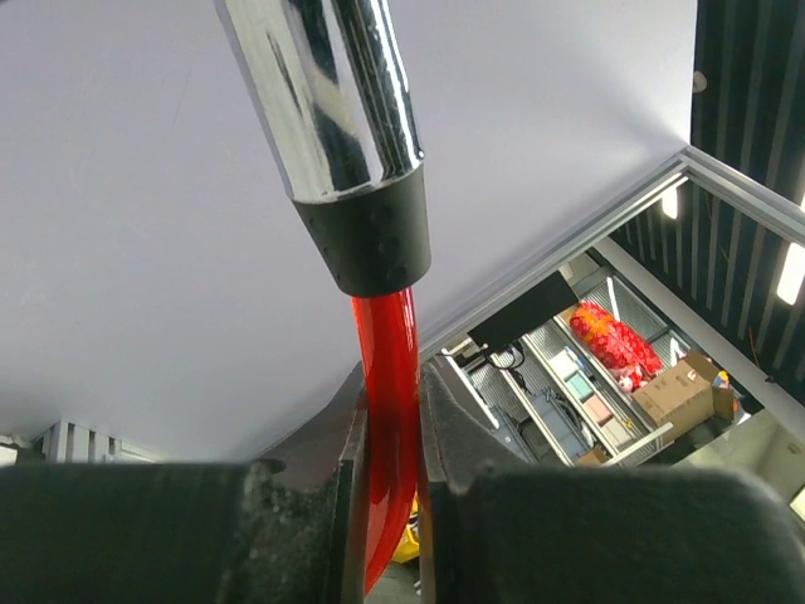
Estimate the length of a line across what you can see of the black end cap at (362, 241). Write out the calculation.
Actual size ≈ 1.9 cm
Opposite edges: (321, 253), (426, 224)
Size in the image = √((426 − 321)² + (253 − 224)²) = 109 px
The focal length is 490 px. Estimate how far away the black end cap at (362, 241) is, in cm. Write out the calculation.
Distance from the camera = focal length × actual size ÷ size in the image = 490 × 1.9 ÷ 109 = 8.5 cm
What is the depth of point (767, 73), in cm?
243.6
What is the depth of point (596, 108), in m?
0.621
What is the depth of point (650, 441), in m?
3.427
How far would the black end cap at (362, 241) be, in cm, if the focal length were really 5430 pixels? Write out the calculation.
Distance from the camera = focal length × actual size ÷ size in the image = 5430 × 1.9 ÷ 109 = 94.7 cm
